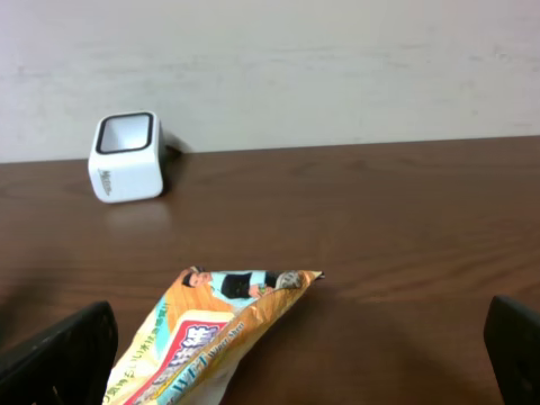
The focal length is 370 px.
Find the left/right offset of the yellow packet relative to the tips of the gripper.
0.053 m to the left.
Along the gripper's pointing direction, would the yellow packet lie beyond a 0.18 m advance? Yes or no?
No.
